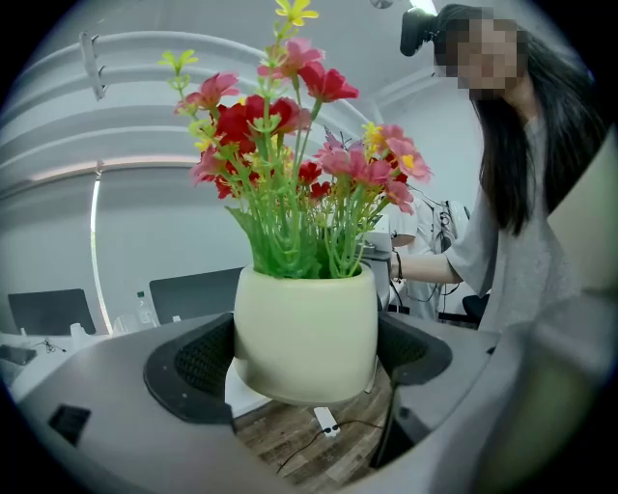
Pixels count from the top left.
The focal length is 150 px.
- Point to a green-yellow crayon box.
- I don't see the green-yellow crayon box anywhere in the frame.
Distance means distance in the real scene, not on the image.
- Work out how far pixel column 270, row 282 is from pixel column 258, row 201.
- 3.9 cm
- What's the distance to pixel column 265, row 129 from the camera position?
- 5.0 cm
